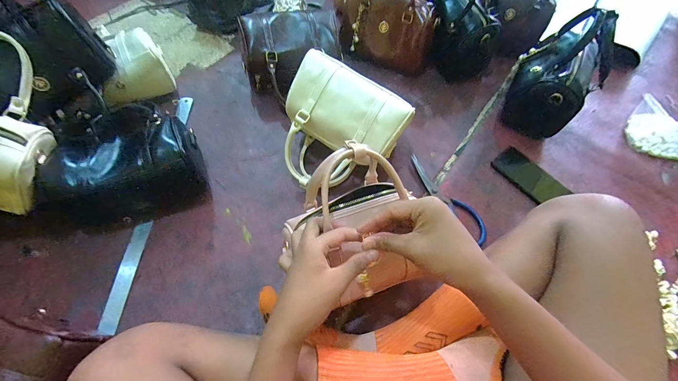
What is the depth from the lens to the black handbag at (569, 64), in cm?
65.2
